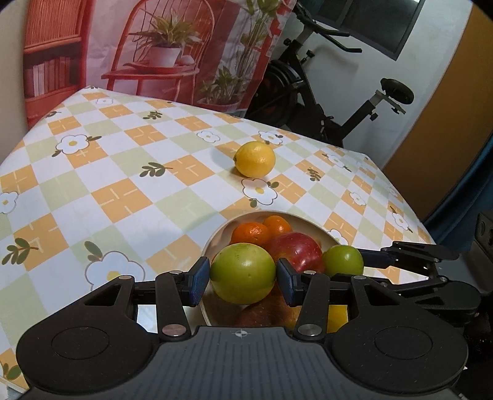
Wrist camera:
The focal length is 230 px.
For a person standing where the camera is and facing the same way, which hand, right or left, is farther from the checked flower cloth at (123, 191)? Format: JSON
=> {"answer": "right"}
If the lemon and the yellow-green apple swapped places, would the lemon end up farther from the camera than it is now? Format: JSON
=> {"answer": "no"}
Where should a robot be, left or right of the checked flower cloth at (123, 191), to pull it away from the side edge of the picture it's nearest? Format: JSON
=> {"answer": "right"}
